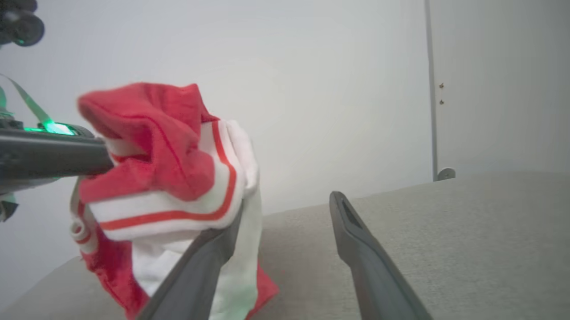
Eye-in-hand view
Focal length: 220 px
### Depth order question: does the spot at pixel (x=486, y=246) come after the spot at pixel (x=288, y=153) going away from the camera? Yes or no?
no

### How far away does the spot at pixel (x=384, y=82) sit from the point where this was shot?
about 0.476m

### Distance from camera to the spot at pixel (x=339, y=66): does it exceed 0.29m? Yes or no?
yes

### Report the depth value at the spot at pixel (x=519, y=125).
about 0.504m

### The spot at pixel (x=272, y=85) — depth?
about 0.491m

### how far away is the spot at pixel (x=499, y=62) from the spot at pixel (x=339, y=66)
about 0.360m

